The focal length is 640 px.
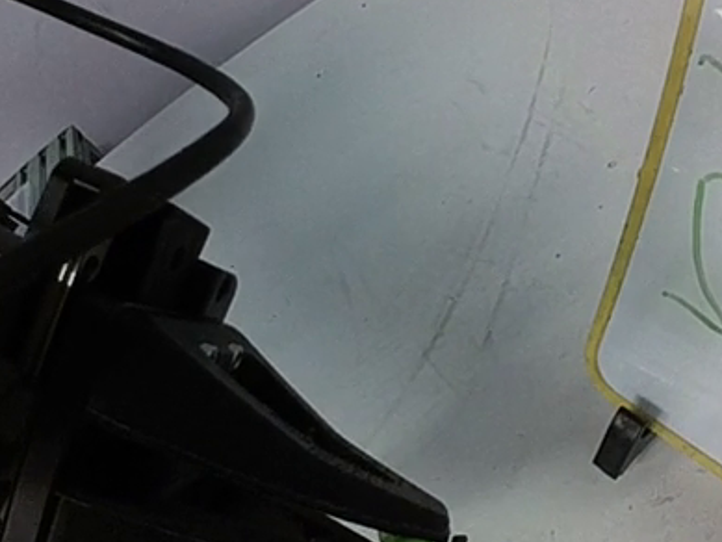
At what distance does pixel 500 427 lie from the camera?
0.968 ft

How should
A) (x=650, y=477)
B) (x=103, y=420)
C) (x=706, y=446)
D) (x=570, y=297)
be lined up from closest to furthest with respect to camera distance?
1. (x=103, y=420)
2. (x=706, y=446)
3. (x=650, y=477)
4. (x=570, y=297)

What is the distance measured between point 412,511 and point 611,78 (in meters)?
0.325

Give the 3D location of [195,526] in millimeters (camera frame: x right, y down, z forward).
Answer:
(-34, 52, 121)

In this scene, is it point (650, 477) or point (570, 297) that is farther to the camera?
point (570, 297)

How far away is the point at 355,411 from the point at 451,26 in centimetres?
29.1

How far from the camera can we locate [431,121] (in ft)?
1.348

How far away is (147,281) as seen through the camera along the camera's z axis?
0.475 ft

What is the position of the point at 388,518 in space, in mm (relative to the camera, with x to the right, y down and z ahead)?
(5, 53, 130)

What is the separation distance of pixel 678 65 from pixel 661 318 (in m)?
0.095

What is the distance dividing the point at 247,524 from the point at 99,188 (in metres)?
0.075

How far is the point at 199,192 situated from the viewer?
48.2 cm

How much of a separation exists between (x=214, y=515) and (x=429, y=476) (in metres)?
0.191

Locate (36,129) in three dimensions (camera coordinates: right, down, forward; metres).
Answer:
(-0.313, -0.133, 0.552)

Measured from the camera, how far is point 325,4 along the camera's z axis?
0.538 metres

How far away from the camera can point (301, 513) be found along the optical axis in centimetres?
13.4

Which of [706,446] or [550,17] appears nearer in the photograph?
[706,446]

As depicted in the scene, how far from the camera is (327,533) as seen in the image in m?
0.131

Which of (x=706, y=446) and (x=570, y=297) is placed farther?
(x=570, y=297)

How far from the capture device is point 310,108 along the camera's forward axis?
472mm

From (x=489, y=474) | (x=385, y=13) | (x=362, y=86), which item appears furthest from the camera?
(x=385, y=13)

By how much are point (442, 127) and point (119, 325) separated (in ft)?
1.049

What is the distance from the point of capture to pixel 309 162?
0.442 meters
